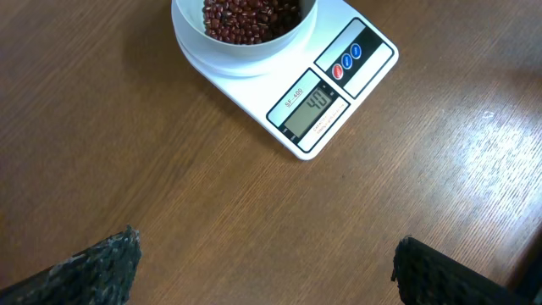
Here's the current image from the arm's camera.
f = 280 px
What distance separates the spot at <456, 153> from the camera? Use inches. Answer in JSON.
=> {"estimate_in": 11.1}
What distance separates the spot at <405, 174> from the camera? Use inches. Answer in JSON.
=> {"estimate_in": 11.0}
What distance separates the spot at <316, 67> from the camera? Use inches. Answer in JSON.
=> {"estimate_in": 10.9}
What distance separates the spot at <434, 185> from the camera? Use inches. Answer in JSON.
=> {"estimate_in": 10.9}
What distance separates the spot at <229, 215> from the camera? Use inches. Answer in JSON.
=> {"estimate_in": 10.9}
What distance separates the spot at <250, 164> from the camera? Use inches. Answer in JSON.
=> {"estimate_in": 11.2}
